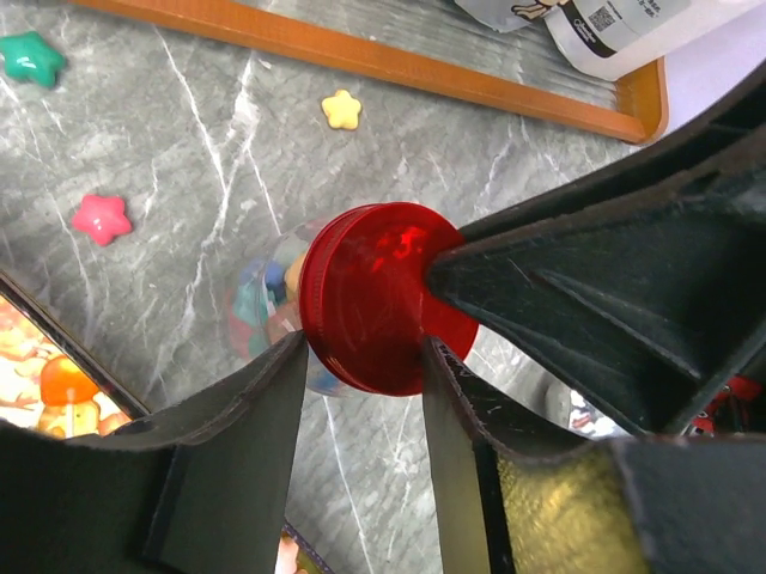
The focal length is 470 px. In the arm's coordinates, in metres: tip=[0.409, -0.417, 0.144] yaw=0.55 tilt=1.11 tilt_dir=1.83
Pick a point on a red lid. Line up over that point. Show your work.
Red lid: pixel (368, 307)
Where the gripper would land: (362, 345)
Gap right in the image ≈ -0.002 m
Gap up in the image ≈ 0.012 m
Image right, in the arm's axes = (cos(yaw), sin(yaw)) = (cos(0.55), sin(0.55)) = (0.853, 0.523)
Image up, in the arm's axes = (-sin(yaw), cos(yaw)) = (-0.523, 0.853)
Move = gap right · image right + gap up · image up = -0.002 · (0.853, 0.523) + 0.012 · (-0.523, 0.853) = (-0.008, 0.009) m
Goal = tip + move = (0.409, -0.417) + (-0.008, 0.009) = (0.401, -0.408) m
Distance to move = √((-0.008)² + 0.009²) = 0.012 m
Lined up before moving (within 0.02 m)? 0.012 < 0.02, so yes
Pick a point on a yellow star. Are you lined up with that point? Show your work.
Yellow star: pixel (341, 110)
Where the gripper would land: (362, 345)
Gap right in the image ≈ 0.035 m (as if seen from straight overhead; perspective puts the point's pixel left of the landing spot)
Gap up in the image ≈ 0.141 m
Image right, in the arm's axes = (cos(yaw), sin(yaw)) = (cos(0.55), sin(0.55)) = (0.853, 0.523)
Image up, in the arm's axes = (-sin(yaw), cos(yaw)) = (-0.523, 0.853)
Move = gap right · image right + gap up · image up = 0.035 · (0.853, 0.523) + 0.141 · (-0.523, 0.853) = (-0.044, 0.139) m
Goal = tip + move = (0.409, -0.417) + (-0.044, 0.139) = (0.365, -0.278) m
Distance to move = √((-0.044)² + 0.139²) = 0.146 m
Lined up (within 0.02 m)? 0.146 ≥ 0.02, so no
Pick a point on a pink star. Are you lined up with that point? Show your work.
Pink star: pixel (99, 215)
Where the gripper would land: (362, 345)
Gap right in the image ≈ -0.082 m
Gap up in the image ≈ 0.061 m
Image right, in the arm's axes = (cos(yaw), sin(yaw)) = (cos(0.55), sin(0.55)) = (0.853, 0.523)
Image up, in the arm's axes = (-sin(yaw), cos(yaw)) = (-0.523, 0.853)
Move = gap right · image right + gap up · image up = -0.082 · (0.853, 0.523) + 0.061 · (-0.523, 0.853) = (-0.102, 0.009) m
Goal = tip + move = (0.409, -0.417) + (-0.102, 0.009) = (0.307, -0.408) m
Distance to move = √((-0.102)² + 0.009²) = 0.102 m
Lined up (within 0.02 m)? 0.102 ≥ 0.02, so no
